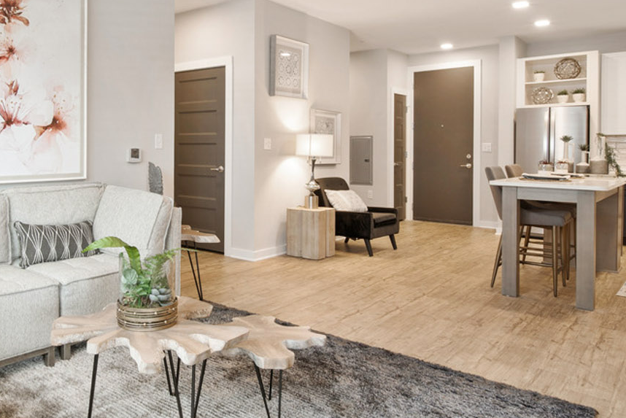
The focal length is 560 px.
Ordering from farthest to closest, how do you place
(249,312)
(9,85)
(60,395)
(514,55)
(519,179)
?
1. (514,55)
2. (519,179)
3. (249,312)
4. (9,85)
5. (60,395)

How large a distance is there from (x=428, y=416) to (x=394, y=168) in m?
6.45

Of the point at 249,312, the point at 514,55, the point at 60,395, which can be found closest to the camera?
the point at 60,395

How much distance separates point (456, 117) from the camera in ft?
28.2

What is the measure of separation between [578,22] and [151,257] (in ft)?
21.6

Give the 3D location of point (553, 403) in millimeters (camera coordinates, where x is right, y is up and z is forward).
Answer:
(1011, -844, 2775)

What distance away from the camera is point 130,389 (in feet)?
8.30

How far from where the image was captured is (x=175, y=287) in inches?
144

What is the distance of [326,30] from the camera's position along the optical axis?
6.66 metres

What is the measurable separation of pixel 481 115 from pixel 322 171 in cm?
283

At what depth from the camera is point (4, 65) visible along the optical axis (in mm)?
3158

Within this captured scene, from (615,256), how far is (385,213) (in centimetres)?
209

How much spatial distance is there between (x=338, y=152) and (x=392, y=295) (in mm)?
2908

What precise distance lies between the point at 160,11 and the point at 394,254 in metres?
3.52

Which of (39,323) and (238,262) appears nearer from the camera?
(39,323)

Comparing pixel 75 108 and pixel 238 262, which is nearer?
pixel 75 108

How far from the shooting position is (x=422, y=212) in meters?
9.07

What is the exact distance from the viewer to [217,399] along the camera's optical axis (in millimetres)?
2497

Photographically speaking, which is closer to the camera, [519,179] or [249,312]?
[249,312]

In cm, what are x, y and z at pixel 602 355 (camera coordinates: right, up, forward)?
(151, -78, 346)

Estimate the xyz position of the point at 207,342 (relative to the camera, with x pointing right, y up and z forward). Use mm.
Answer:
(-397, -471, 1984)

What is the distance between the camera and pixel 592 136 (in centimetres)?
752

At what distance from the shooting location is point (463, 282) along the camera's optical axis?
5067 millimetres
